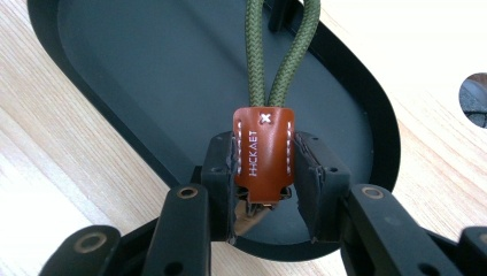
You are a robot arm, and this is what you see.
Give me the signed offset of the tan leather charm from the camera along each of the axes x right, y down, z forward, in centimetres.

(0.7, -0.5, 8.5)

